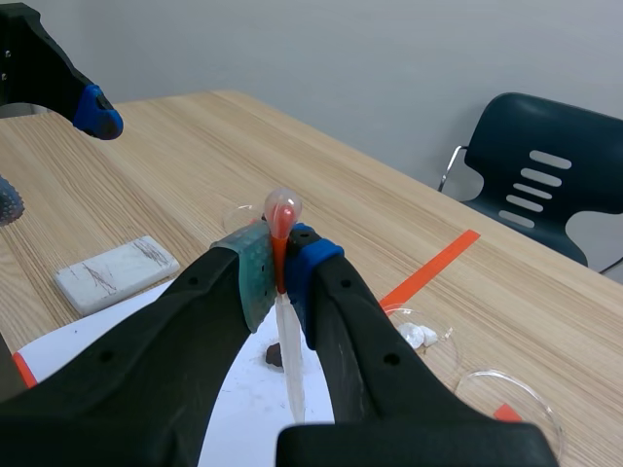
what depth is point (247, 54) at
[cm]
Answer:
123
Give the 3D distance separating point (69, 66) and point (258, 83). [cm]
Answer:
113
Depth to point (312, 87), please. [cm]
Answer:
125
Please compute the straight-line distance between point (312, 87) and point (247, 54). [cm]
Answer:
23
